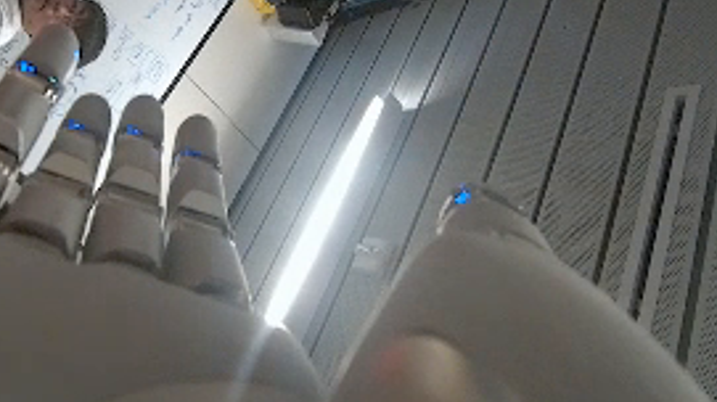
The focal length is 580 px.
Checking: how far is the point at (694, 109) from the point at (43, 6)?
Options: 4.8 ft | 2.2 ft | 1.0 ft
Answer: 4.8 ft
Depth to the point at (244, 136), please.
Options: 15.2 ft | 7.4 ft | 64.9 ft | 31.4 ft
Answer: 7.4 ft
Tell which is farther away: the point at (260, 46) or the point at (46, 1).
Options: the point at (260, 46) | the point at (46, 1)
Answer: the point at (260, 46)
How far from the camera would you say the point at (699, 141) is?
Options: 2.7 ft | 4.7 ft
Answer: 4.7 ft
